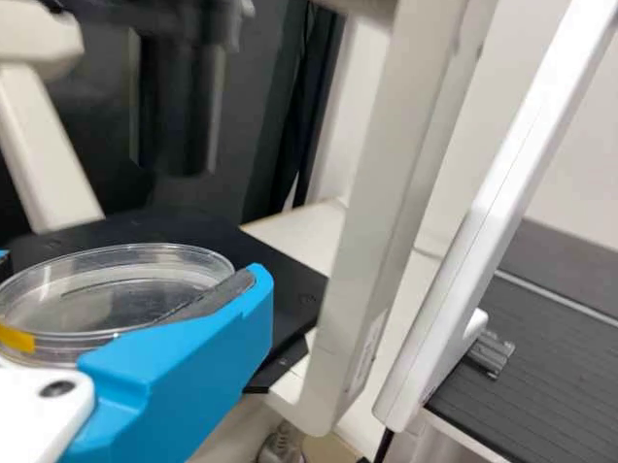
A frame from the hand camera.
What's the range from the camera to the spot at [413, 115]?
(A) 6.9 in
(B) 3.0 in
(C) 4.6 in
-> (A) 6.9 in
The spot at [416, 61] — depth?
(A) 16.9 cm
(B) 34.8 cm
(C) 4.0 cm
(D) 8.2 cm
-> (A) 16.9 cm
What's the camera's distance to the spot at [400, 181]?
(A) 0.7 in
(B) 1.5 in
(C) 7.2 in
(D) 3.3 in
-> (C) 7.2 in
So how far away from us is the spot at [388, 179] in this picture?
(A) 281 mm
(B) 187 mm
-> (B) 187 mm
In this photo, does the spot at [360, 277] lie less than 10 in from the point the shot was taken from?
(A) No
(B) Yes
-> (B) Yes
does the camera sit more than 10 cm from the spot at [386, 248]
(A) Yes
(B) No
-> (A) Yes
